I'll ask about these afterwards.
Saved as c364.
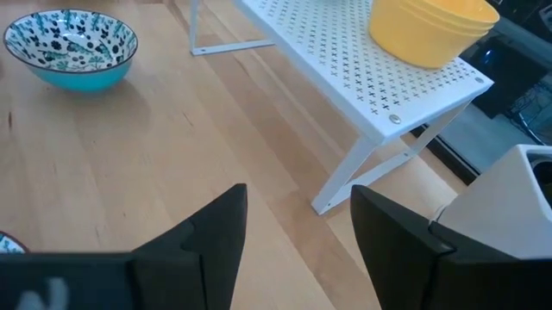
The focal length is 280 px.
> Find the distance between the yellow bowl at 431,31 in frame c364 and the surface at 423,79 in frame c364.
approximately 45 mm
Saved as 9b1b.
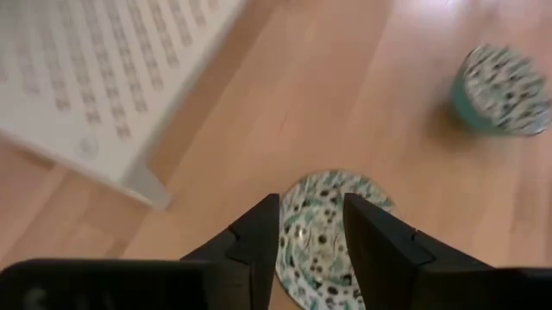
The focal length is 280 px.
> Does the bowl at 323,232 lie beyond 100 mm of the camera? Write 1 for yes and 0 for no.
1
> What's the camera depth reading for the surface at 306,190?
approximately 238 mm
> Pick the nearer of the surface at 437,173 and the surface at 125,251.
the surface at 125,251
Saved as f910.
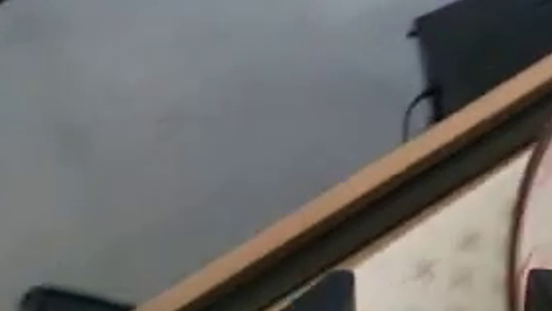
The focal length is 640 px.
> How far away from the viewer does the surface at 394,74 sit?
approximately 1429 mm
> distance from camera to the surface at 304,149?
approximately 1422 mm
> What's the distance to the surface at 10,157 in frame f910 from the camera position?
approximately 1624 mm
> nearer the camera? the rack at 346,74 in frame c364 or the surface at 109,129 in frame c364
the rack at 346,74 in frame c364
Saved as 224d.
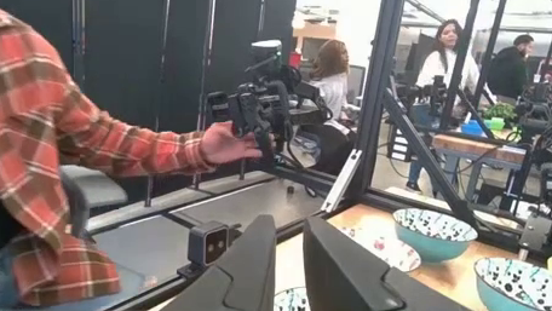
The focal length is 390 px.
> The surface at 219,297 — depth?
approximately 60 mm
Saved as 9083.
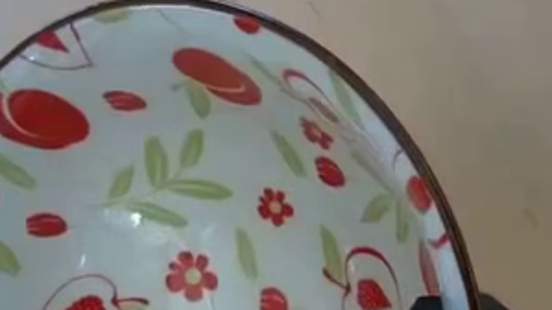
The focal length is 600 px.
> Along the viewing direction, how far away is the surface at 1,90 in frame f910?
approximately 1704 mm
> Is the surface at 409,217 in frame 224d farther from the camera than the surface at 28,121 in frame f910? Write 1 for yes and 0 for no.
0
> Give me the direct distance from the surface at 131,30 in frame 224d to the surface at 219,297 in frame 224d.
approximately 2174 mm
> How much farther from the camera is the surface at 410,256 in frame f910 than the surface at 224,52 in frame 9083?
72 mm
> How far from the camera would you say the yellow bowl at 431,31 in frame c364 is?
approximately 261 mm
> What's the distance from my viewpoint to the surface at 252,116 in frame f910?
approximately 1486 mm
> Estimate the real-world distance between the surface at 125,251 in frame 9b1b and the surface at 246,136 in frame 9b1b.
approximately 150 mm
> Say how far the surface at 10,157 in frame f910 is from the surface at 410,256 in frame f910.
approximately 1580 mm
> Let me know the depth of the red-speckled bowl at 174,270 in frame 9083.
approximately 149 mm
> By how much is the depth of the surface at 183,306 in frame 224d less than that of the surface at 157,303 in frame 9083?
92 mm
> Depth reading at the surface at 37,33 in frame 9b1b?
approximately 142 mm
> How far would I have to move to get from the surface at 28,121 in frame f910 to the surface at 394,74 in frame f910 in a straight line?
approximately 892 mm
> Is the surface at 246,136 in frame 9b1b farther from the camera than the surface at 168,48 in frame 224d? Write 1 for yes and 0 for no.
0
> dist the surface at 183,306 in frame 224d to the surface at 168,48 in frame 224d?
approximately 2310 mm
